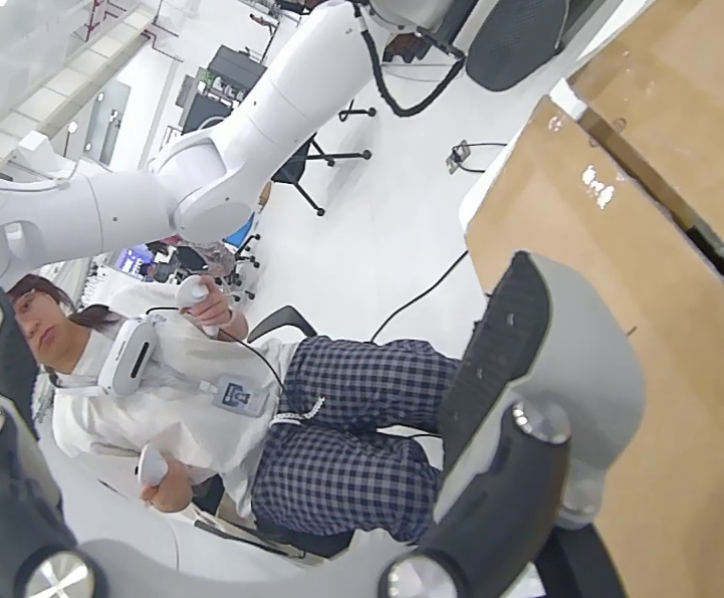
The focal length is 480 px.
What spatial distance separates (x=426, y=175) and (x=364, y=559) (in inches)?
85.29

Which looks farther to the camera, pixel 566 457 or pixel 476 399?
pixel 476 399

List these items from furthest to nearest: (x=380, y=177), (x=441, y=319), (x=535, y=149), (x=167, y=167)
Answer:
(x=380, y=177) > (x=441, y=319) > (x=167, y=167) > (x=535, y=149)

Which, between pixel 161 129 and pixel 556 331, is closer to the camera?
pixel 556 331

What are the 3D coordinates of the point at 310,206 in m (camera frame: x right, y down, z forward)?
(-0.395, -0.664, 3.400)

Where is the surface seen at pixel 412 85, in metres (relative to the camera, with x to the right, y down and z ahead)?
(0.256, -1.142, 2.567)

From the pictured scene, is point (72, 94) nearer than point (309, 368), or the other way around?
point (309, 368)

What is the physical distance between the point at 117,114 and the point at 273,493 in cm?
499.5

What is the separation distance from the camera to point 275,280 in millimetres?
3410

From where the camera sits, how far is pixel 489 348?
0.342 feet

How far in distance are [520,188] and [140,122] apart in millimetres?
5312

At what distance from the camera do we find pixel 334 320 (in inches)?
94.17

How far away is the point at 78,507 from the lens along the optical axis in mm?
336

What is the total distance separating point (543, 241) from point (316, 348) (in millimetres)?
781

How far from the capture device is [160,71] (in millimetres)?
4608

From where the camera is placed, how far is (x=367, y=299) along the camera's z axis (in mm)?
2187

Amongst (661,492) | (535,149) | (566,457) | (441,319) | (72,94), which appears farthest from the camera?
(72,94)

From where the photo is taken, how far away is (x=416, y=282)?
1.896m

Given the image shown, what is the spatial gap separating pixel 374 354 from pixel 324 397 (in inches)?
5.18

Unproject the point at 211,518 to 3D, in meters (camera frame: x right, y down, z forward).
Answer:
(-0.373, 0.539, 1.152)

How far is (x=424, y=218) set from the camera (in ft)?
6.614

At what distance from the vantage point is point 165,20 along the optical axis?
469.2 centimetres

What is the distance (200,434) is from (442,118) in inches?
70.31
